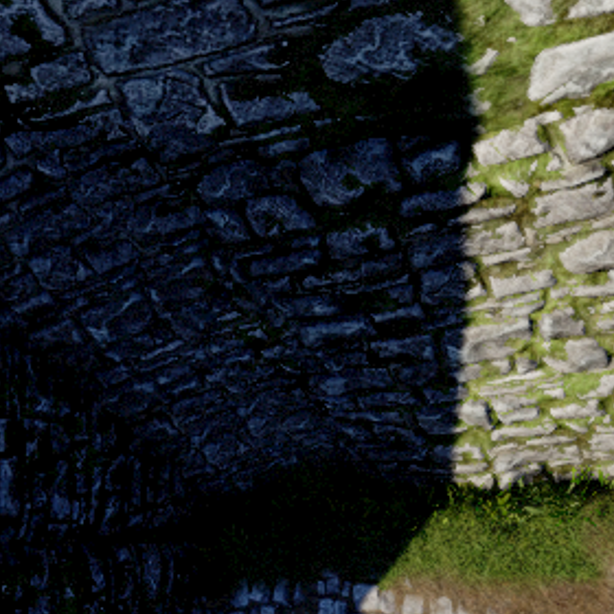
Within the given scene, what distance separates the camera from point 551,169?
5999 millimetres

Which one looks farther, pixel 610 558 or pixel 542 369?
pixel 610 558

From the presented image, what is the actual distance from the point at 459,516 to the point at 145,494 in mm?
4212

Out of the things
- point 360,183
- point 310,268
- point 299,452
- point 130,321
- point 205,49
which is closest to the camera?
point 205,49

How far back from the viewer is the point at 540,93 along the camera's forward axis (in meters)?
5.56

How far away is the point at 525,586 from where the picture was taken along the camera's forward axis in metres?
9.27

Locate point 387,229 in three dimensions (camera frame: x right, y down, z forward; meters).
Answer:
(0.67, -0.71, 6.62)

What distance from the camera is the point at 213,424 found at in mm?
9393

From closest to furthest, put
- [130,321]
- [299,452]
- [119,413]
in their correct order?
[130,321] → [119,413] → [299,452]

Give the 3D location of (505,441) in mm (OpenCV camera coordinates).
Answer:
(2324, 1652, 9185)

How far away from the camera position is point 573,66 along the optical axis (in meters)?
5.34

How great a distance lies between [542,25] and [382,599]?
738 cm

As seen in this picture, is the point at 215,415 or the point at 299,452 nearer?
the point at 215,415

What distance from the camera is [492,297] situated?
23.9ft

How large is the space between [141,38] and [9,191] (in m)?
2.27

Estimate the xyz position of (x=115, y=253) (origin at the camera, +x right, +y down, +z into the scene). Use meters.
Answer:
(-2.07, -0.57, 7.21)

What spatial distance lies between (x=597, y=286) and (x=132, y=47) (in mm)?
4715

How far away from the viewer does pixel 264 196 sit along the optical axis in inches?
258

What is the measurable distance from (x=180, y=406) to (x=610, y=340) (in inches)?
195

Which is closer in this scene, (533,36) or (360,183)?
(533,36)

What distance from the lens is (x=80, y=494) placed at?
848 cm

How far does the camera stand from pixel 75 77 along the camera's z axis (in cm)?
551

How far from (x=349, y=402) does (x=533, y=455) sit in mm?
2334
